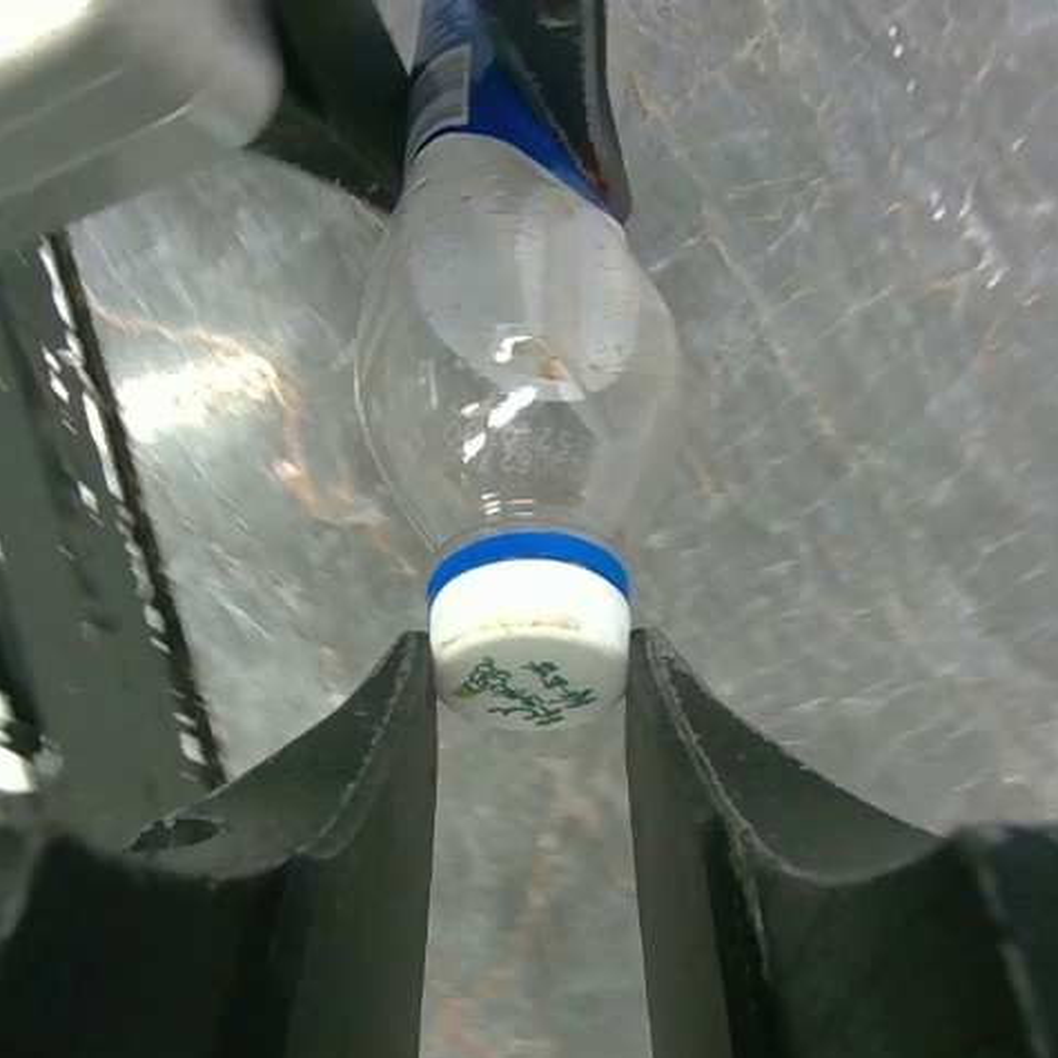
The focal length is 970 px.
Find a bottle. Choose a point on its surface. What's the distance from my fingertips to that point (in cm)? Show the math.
Where the fingertips would meet: at (535, 646), depth ≈ 15.0 cm
Bottle: at (513, 346), depth ≈ 15.1 cm
Forward = object depth - fingertip depth = 15.1 - 15.0 = 0.1 cm
Right of the fingertips ≈ -0.3 cm
Down from the fingertips ≈ -4.7 cm
Straight-line distance = sqrt(forward^2 + right^2 + down^2) = sqrt(0.1^2 + (-0.3)^2 + (-4.7)^2) = 4.7 cm
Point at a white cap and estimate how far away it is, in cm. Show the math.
Location: (526, 613)
Opposite edges: (433, 644), (627, 644)
Size in pixels = 627 - 433 = 194 px
Real size ≈ 2.7 cm
Depth = focal length * real size / size in pixels = 970 * 2.7 / 194 = 13.5 cm
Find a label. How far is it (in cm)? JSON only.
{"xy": [468, 101], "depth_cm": 18.1}
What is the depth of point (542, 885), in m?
0.304
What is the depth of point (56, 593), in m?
0.286
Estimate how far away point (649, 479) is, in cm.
16.1
